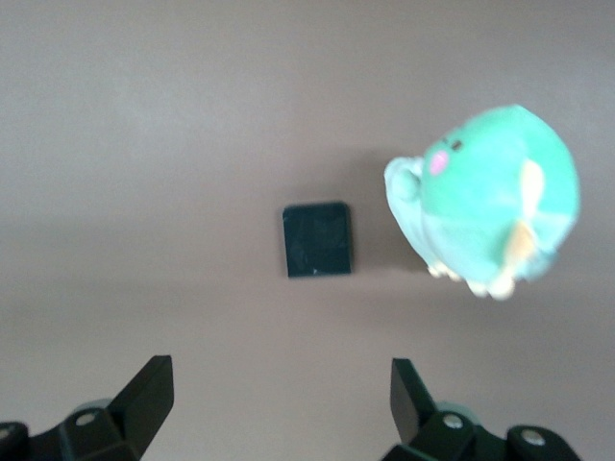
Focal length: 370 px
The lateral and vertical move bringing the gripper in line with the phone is 22 millimeters right and 20 millimeters up.
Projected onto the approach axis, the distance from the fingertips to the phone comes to 260 millimeters.
